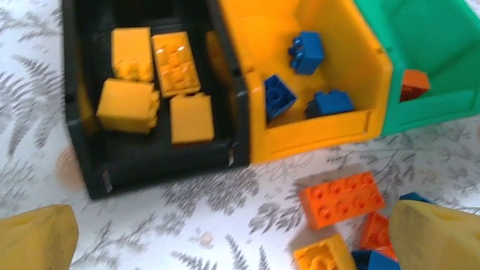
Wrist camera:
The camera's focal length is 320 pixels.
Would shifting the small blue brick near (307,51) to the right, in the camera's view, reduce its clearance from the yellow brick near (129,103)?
No.
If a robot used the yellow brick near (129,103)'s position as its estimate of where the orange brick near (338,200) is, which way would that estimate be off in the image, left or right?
Left.
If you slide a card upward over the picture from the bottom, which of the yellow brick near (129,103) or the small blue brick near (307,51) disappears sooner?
The yellow brick.
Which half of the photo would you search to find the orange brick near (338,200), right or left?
Right.
